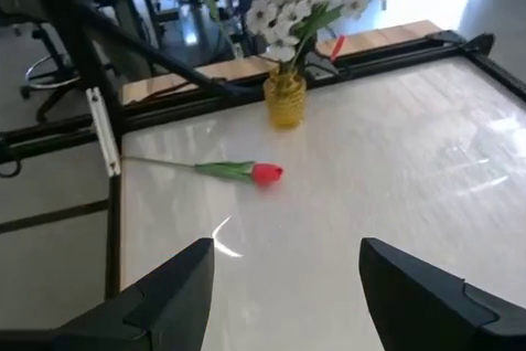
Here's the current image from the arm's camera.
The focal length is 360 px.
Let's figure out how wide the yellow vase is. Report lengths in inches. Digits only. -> 2.7
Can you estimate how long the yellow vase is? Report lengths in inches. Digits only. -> 3.8
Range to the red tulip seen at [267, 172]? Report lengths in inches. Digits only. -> 21.6
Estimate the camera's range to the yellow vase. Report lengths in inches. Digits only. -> 23.9
